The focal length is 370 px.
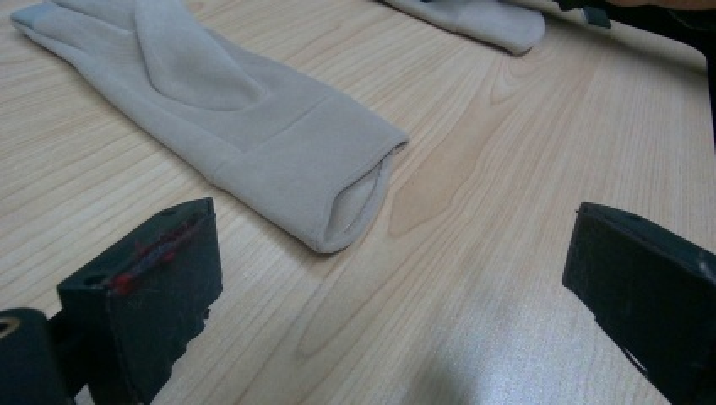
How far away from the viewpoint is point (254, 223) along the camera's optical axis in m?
0.145

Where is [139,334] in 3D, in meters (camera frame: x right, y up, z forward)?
(-0.035, -0.021, 0.059)

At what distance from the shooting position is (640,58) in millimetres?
304

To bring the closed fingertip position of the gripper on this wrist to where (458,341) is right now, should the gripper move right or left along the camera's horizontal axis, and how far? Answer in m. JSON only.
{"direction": "right", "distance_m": 0.024}

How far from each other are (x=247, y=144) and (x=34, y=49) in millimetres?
149

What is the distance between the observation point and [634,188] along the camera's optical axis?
0.619 ft

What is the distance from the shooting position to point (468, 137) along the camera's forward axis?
0.201 meters

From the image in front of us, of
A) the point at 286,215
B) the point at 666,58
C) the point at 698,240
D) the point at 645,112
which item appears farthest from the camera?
the point at 666,58

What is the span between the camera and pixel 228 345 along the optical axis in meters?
0.113

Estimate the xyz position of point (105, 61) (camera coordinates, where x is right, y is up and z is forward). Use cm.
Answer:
(-14.2, 8.0, 20.4)

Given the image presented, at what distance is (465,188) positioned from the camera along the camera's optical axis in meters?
0.173

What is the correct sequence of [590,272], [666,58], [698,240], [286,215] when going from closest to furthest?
[590,272] < [286,215] < [698,240] < [666,58]

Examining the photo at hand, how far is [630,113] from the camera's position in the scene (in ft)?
0.790

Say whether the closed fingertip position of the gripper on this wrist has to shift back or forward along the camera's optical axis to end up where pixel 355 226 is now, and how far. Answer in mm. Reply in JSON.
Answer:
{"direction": "forward", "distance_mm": 36}

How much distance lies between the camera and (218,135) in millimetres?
175

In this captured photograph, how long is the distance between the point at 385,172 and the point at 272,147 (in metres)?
0.055

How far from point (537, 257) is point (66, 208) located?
187mm

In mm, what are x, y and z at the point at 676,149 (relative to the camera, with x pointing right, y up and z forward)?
(191, 32, 219)

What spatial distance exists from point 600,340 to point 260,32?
10.19 inches

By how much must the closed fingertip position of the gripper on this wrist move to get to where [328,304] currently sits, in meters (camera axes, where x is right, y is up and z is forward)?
(-0.020, -0.027, 0.012)

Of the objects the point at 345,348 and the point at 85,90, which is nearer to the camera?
the point at 345,348

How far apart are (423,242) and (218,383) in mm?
87

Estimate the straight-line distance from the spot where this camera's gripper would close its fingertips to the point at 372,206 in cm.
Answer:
4.5

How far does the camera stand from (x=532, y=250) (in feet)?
0.500

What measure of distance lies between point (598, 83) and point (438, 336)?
243 mm

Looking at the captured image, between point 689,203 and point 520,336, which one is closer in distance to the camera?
point 520,336

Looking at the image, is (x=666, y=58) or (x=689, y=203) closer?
(x=689, y=203)
